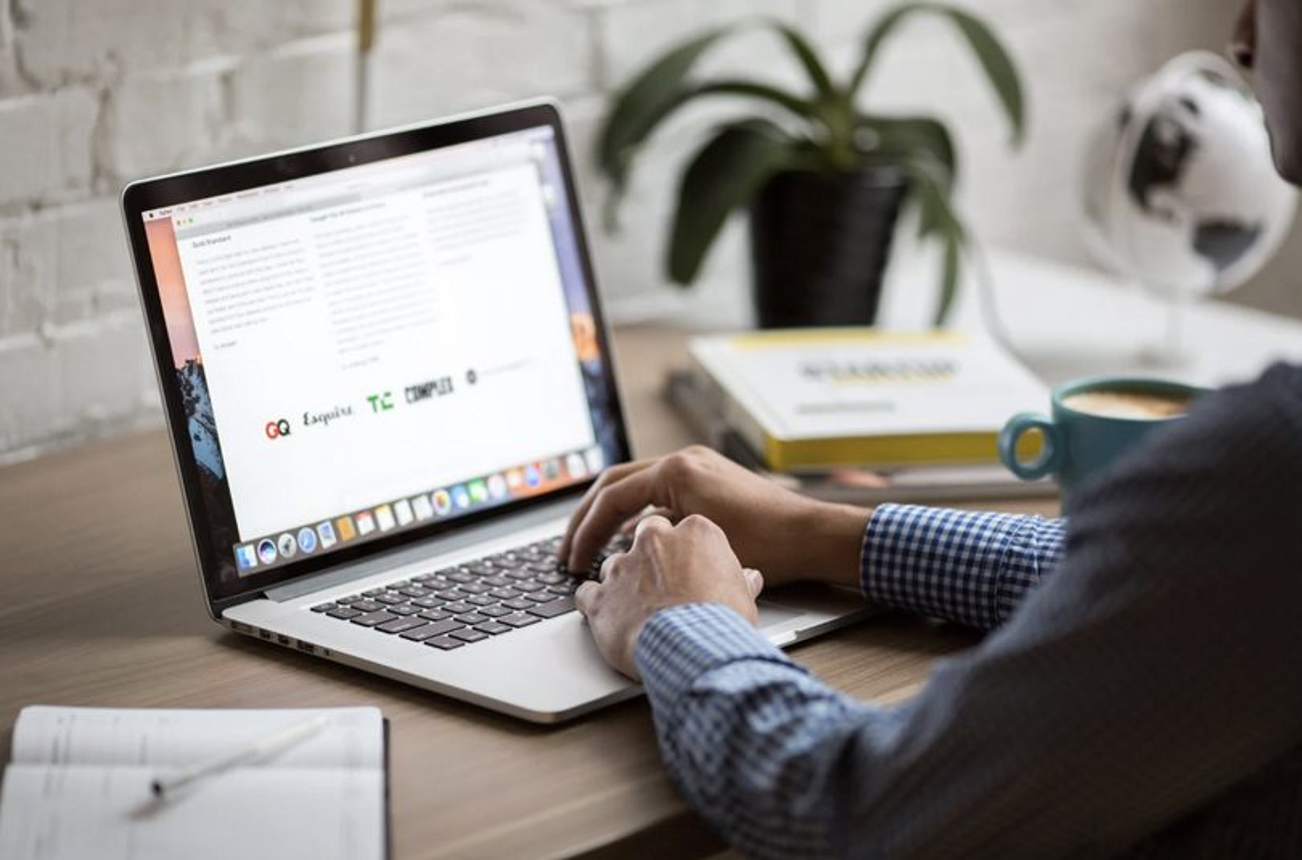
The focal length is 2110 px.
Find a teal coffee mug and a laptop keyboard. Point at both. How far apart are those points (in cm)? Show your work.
Teal coffee mug: at (1093, 426), depth: about 131.1 cm
Laptop keyboard: at (470, 598), depth: about 124.8 cm
Difference across the image: about 39.6 cm
Depth difference = 131.1 - 124.8 = 6.3 cm
Distance = sqrt(difference across the image^2 + depth difference^2) = sqrt(39.6^2 + 6.3^2) = 40.1 cm
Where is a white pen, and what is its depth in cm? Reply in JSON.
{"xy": [237, 756], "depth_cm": 106.1}
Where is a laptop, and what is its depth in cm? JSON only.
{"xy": [399, 404], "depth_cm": 130.9}
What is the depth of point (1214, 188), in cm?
167.0
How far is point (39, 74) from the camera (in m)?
1.478
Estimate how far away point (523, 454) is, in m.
1.361
